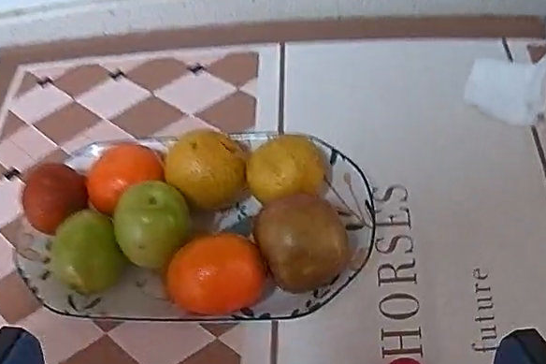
Please work out how wide the orange at pixel 215,277 is. I need it in cm.
=> Around 6 cm.
what is distance of the oval patterned plate to the camera
I need it in cm.
=> Around 40 cm.
Could you estimate how far the orange at pixel 215,277 is from the camera, in cm?
=> Around 36 cm.
